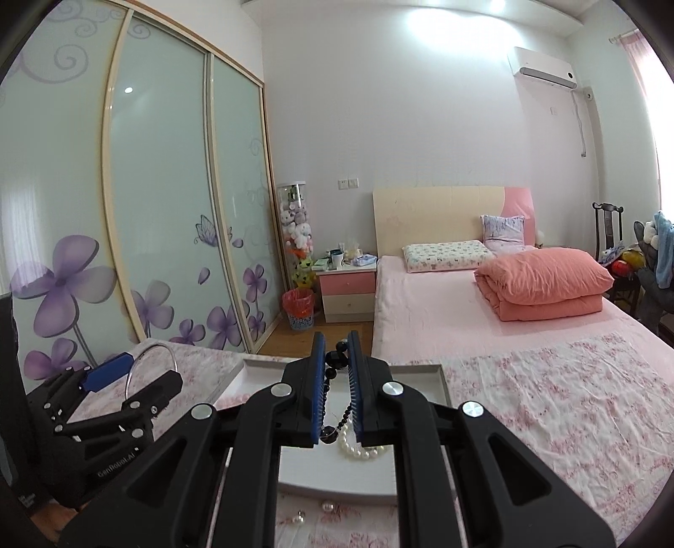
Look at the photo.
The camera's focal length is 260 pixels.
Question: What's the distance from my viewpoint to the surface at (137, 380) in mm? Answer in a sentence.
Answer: That's 389 mm.

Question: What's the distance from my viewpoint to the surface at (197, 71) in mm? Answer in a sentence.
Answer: That's 1112 mm.

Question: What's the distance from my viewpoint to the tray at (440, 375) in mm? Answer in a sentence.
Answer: That's 334 mm.

